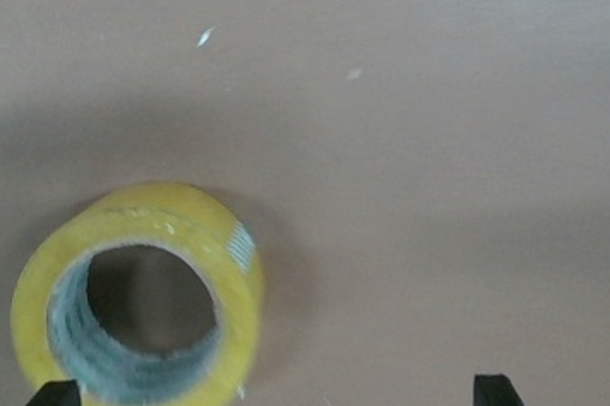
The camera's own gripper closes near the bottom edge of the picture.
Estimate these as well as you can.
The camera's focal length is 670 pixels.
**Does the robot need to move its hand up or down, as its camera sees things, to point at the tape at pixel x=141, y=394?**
Down

